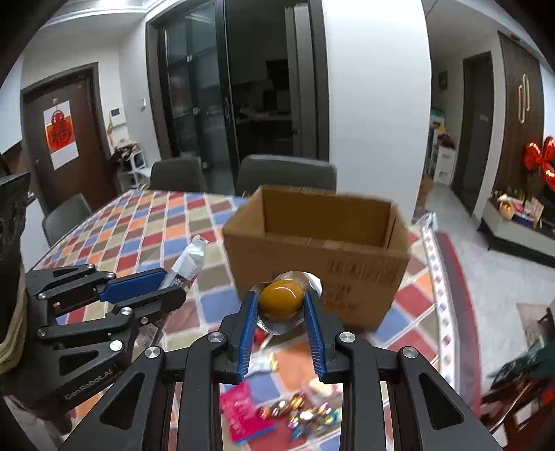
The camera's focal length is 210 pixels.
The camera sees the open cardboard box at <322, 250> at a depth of 0.227 m.
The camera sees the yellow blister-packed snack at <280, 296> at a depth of 0.110 m.
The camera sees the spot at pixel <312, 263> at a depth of 0.243 m.
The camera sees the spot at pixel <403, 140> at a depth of 0.981 m.
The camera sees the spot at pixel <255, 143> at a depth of 1.788 m.
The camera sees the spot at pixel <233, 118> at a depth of 1.381 m.
